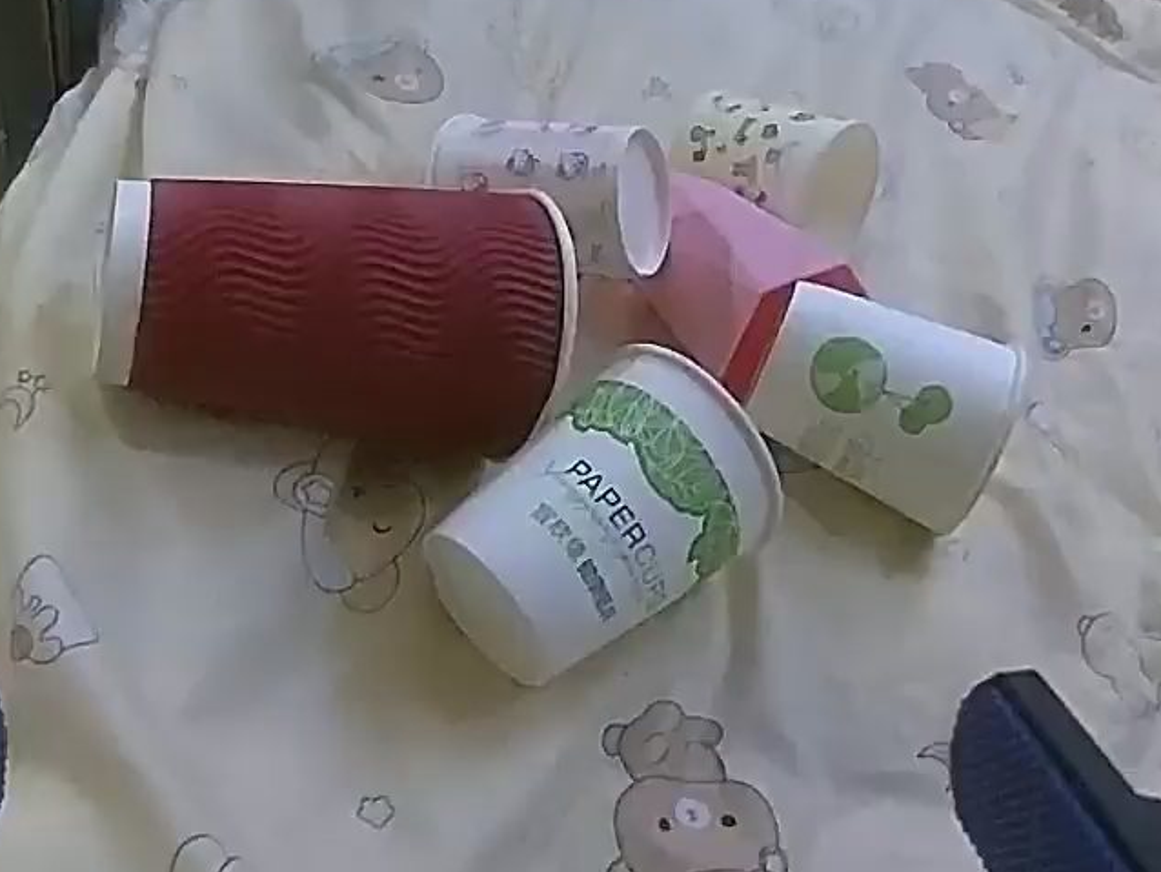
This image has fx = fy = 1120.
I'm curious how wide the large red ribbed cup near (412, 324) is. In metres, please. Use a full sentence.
The true width of the large red ribbed cup near (412, 324) is 0.071 m.
